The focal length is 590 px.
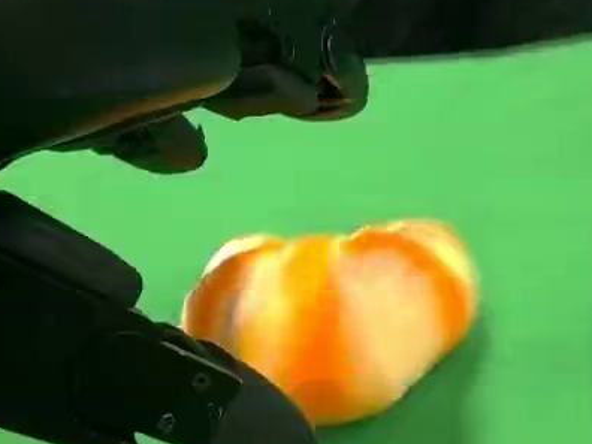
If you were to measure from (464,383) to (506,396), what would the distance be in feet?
0.05

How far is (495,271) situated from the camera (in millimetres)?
253

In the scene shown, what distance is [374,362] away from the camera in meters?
0.18

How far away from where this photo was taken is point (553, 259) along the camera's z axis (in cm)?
25.1

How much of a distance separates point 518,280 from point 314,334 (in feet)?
0.37

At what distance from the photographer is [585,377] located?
19.4 centimetres

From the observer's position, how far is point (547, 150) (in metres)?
0.34

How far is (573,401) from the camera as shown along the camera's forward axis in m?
0.19

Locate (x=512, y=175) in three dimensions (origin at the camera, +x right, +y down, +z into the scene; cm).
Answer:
(11.4, -2.4, 32.2)

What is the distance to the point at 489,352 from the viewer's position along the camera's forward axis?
213mm

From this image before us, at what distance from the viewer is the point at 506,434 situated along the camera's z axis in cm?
18.1

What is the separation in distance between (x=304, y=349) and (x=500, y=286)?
0.11m

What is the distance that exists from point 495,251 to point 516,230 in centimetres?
1.9

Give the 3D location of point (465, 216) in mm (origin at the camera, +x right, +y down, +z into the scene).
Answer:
(83, -3, 297)

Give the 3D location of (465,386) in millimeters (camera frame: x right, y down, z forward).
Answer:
(57, 56, 201)

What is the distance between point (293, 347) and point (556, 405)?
0.281 ft

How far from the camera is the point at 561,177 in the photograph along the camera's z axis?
30.9cm
